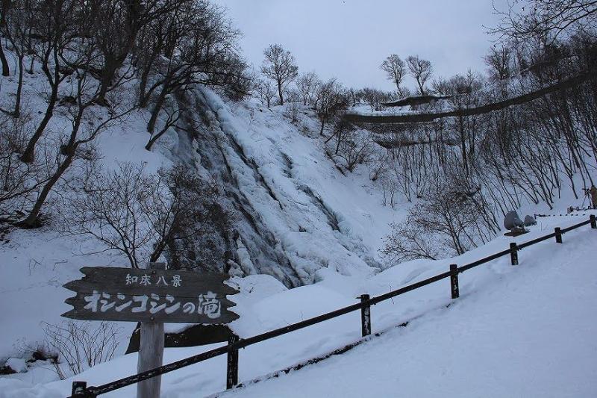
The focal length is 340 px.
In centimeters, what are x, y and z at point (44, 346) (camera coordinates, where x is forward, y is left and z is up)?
(859, 643, -372)

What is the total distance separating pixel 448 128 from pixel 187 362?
4260 centimetres

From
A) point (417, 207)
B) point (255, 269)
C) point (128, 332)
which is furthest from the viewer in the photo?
point (417, 207)

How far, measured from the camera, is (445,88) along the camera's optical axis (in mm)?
53906

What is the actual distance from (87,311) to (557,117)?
3617 cm

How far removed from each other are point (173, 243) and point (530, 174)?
28.7 meters

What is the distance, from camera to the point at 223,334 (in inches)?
349

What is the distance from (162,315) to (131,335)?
687cm

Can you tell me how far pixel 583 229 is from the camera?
1231cm

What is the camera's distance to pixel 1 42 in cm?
1786

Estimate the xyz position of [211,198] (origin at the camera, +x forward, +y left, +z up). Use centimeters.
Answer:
(1600, 410, 4)

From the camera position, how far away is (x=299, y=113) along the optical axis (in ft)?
134

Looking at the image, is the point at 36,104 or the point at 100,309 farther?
the point at 36,104

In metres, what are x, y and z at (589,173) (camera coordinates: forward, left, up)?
(25.86, -22.20, 1.93)

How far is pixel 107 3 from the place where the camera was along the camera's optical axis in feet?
51.9

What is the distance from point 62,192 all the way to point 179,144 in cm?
739

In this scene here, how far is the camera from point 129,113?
1908 centimetres

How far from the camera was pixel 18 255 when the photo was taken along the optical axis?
1068 cm

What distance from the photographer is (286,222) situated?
1903cm

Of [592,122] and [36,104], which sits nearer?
[36,104]

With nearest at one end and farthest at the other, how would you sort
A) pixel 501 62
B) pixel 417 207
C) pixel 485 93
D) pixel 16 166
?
pixel 16 166
pixel 417 207
pixel 485 93
pixel 501 62

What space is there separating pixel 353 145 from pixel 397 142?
7764mm
